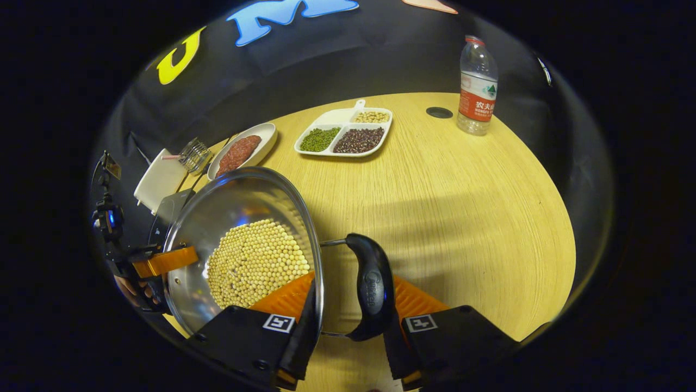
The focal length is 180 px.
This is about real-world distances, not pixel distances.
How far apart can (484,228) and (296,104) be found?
555 mm

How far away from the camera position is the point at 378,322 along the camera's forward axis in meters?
0.074

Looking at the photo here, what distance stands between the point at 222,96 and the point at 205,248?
0.542m

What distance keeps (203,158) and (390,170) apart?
580 millimetres

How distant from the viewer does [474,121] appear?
0.202 meters

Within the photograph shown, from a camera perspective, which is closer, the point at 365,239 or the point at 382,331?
the point at 382,331

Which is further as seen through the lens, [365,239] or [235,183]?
[235,183]

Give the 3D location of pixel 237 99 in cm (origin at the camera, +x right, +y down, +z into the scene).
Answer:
(-36.6, -37.2, 39.1)

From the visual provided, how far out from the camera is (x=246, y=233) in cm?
21.6

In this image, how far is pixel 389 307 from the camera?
82mm

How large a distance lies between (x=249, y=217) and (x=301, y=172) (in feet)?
0.374

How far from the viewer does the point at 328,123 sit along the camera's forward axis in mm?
315

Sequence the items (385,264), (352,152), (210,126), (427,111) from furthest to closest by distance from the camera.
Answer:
(210,126) → (427,111) → (352,152) → (385,264)

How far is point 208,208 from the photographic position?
203 millimetres

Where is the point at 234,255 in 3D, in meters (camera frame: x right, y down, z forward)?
(-0.163, 0.089, 0.198)

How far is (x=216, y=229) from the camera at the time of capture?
0.708ft

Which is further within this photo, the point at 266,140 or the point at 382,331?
the point at 266,140

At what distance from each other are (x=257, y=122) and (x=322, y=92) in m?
0.253

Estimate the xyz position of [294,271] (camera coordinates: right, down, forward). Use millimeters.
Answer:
(-60, 89, 169)

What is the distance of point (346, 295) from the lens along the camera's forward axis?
5.65 inches

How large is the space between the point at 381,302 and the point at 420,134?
274mm

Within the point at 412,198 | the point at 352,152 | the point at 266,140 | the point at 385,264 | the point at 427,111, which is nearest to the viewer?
the point at 385,264

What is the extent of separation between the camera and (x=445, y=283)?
0.125 meters
